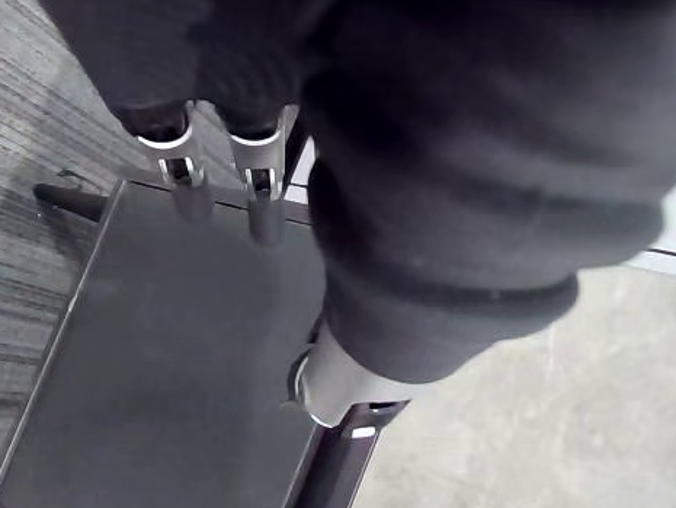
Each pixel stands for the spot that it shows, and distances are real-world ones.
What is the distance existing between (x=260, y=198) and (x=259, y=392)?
195 millimetres

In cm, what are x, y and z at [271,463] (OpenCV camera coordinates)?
(-4.5, 14.3, 28.7)

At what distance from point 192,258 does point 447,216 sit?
1.152ft

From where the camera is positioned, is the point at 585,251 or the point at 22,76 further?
the point at 22,76

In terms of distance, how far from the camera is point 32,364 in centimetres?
63.6

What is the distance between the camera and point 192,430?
1.057 feet

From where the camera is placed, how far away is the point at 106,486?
0.342 meters

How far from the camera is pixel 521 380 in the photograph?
9.56 inches

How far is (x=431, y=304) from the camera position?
0.221 ft

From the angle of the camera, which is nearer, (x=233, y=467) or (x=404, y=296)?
(x=404, y=296)

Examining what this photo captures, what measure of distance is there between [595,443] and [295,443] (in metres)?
0.174

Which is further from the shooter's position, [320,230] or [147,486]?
[147,486]

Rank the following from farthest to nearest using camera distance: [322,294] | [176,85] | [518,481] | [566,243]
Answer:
[322,294] > [518,481] > [176,85] > [566,243]

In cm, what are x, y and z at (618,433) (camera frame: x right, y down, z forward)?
(14.0, 9.0, 21.8)

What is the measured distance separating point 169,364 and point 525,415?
0.268m

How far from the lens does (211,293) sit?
356 millimetres

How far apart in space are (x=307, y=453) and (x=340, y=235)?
25.1cm

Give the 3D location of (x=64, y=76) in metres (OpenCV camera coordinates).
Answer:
(-0.368, -0.237, 0.607)

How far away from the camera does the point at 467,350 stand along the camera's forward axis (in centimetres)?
8.0

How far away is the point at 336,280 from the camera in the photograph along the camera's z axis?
0.075 m

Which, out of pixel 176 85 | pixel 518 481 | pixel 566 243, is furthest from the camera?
pixel 518 481

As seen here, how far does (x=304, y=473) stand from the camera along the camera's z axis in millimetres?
275
